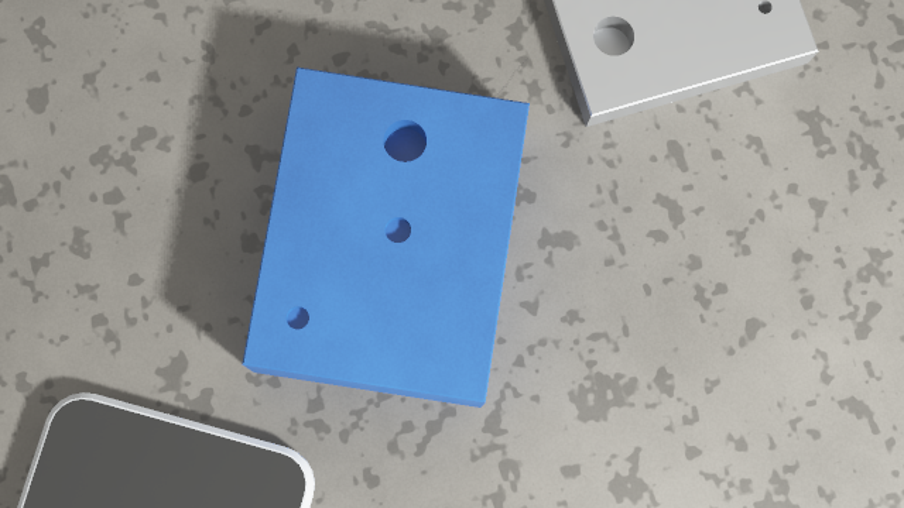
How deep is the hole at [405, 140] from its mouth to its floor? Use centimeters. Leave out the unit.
0.9
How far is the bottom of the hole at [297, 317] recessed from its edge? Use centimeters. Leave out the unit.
0.3
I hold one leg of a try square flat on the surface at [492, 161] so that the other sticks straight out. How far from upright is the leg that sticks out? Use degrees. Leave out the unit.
0
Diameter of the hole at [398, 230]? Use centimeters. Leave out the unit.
0.7
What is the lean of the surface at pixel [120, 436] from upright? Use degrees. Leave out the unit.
90
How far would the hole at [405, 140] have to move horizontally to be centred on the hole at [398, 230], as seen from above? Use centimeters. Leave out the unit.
2.5
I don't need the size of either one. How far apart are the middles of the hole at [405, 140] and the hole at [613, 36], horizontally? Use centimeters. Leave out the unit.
7.1
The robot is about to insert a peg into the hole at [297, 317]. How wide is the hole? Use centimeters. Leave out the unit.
0.6
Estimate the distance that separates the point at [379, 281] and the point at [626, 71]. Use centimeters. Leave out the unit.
9.8
